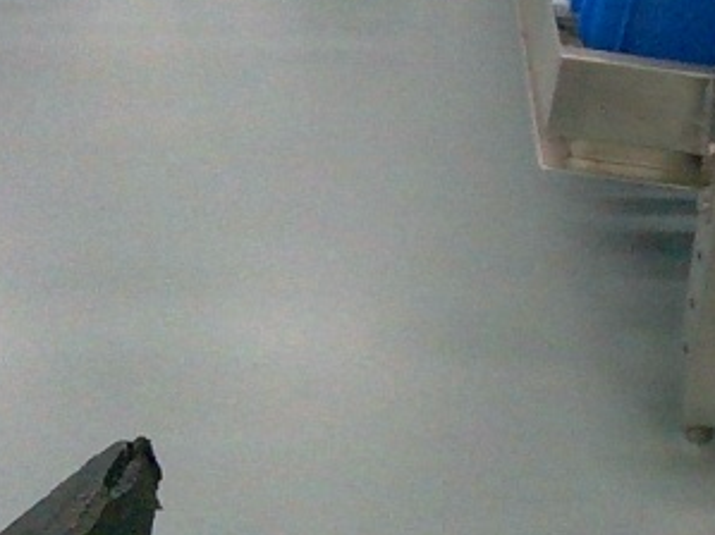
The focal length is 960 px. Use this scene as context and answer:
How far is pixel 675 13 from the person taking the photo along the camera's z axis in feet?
2.54

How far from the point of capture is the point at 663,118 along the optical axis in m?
0.78

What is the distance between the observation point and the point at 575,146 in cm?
81.6

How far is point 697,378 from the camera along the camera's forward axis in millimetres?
853

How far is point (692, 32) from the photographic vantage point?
782 millimetres
